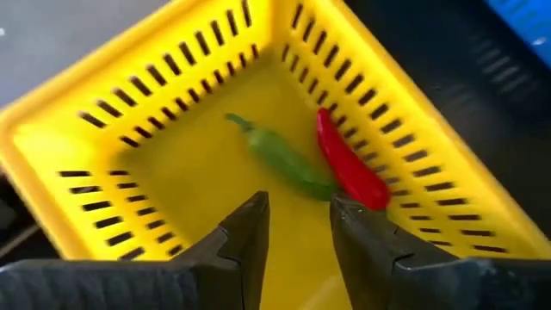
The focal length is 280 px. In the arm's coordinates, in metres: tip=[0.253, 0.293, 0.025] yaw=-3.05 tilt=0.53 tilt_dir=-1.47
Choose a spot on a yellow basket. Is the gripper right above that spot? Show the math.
Yellow basket: pixel (172, 129)
Spot straight below the gripper: (298, 206)
Gap right in the picture ~ -0.063 m
Gap up in the picture ~ 0.038 m
Picture right, in the arm's axes = (cos(yaw), sin(yaw)) = (cos(-3.05), sin(-3.05)) = (-0.996, -0.091)
Picture up, in the arm's axes = (-sin(yaw), cos(yaw)) = (0.091, -0.996)
Move = gap right * picture right + gap up * picture up = -0.063 * (-0.996, -0.091) + 0.038 * (0.091, -0.996) = (0.066, -0.032) m
Target = tip + move = (0.253, 0.293) + (0.066, -0.032) = (0.319, 0.261) m
Length of the move = sqrt(0.066**2 + (-0.032)**2) = 0.073 m
Lined up (within 0.02 m)? 0.073 >= 0.02, so no
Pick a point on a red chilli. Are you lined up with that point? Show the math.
Red chilli: pixel (349, 168)
Spot straight below the gripper: (298, 206)
Gap right in the picture ~ 0.023 m
Gap up in the picture ~ 0.017 m
Picture right, in the arm's axes = (cos(yaw), sin(yaw)) = (cos(-3.05), sin(-3.05)) = (-0.996, -0.091)
Picture up, in the arm's axes = (-sin(yaw), cos(yaw)) = (0.091, -0.996)
Move = gap right * picture right + gap up * picture up = 0.023 * (-0.996, -0.091) + 0.017 * (0.091, -0.996) = (-0.021, -0.019) m
Target = tip + move = (0.253, 0.293) + (-0.021, -0.019) = (0.232, 0.274) m
Length of the move = sqrt((-0.021)**2 + (-0.019)**2) = 0.028 m
Lined up (within 0.02 m)? 0.028 >= 0.02, so no
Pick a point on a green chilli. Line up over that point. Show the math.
Green chilli: pixel (284, 161)
Spot straight below the gripper: (298, 206)
Gap right in the picture ~ -0.007 m
Gap up in the picture ~ 0.021 m
Picture right, in the arm's axes = (cos(yaw), sin(yaw)) = (cos(-3.05), sin(-3.05)) = (-0.996, -0.091)
Picture up, in the arm's axes = (-sin(yaw), cos(yaw)) = (0.091, -0.996)
Move = gap right * picture right + gap up * picture up = -0.007 * (-0.996, -0.091) + 0.021 * (0.091, -0.996) = (0.009, -0.020) m
Target = tip + move = (0.253, 0.293) + (0.009, -0.020) = (0.262, 0.273) m
Length of the move = sqrt(0.009**2 + (-0.020)**2) = 0.022 m
Lined up to begin with (within 0.02 m)? 0.022 >= 0.02, so no
